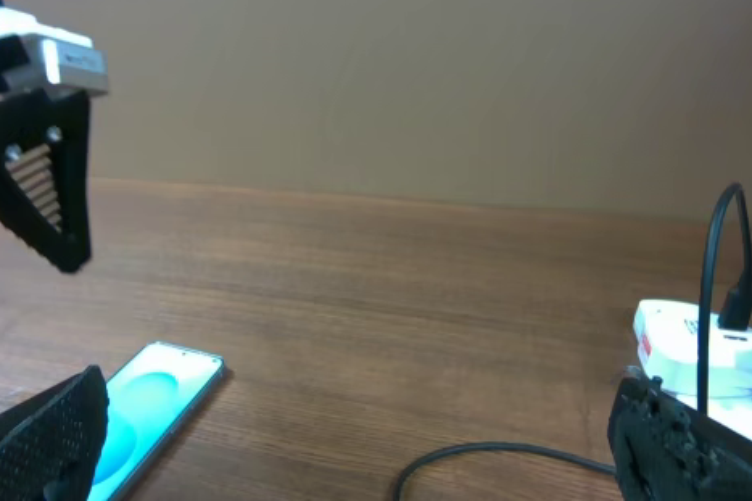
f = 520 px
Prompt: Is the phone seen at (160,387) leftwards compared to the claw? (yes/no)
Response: yes

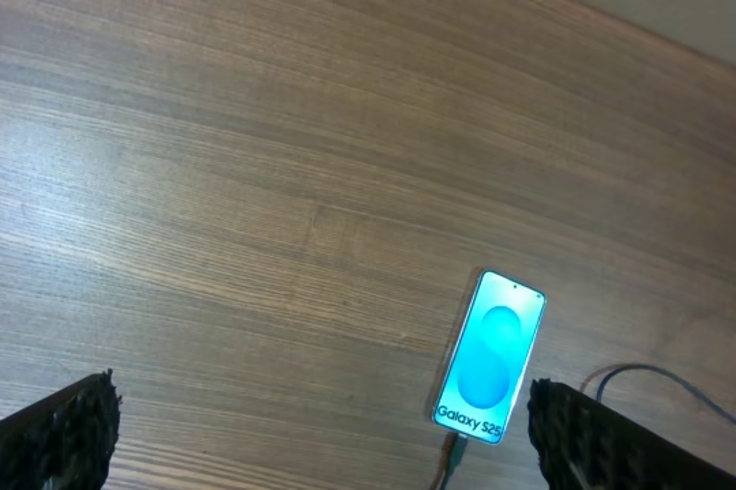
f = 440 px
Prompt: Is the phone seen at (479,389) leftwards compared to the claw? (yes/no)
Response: no

